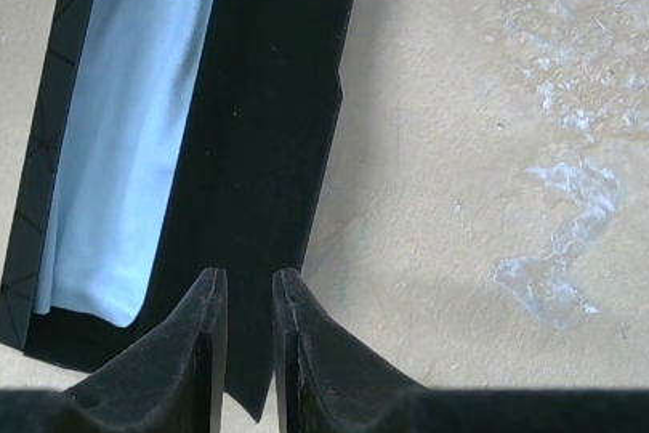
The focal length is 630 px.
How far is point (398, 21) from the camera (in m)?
0.230
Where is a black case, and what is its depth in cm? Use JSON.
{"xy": [266, 90], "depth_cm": 22.6}
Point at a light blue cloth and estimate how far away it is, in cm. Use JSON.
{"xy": [149, 15], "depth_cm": 23.5}
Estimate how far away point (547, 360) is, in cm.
22.3
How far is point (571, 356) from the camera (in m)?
0.221
